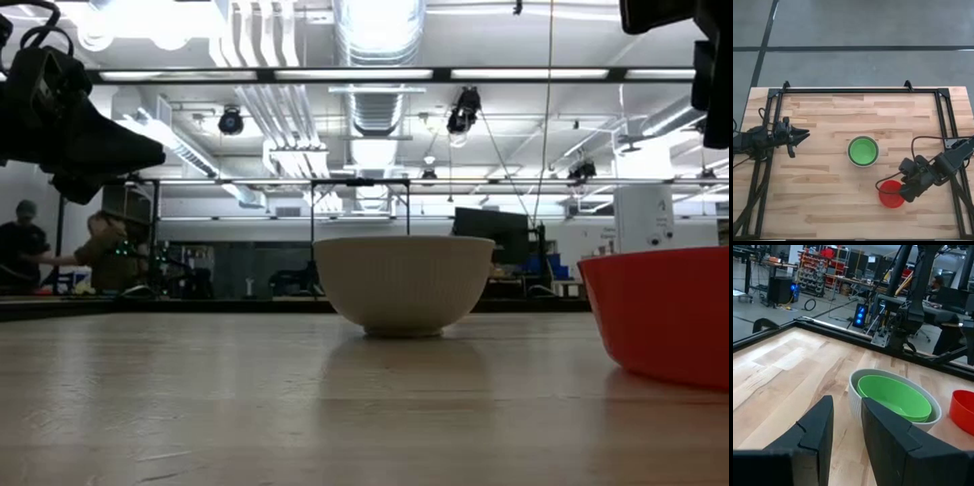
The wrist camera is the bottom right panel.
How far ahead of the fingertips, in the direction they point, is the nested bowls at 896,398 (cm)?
27.1 cm in the pointing direction.
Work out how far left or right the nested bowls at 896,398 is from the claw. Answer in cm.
11.9 cm to the right, roughly.
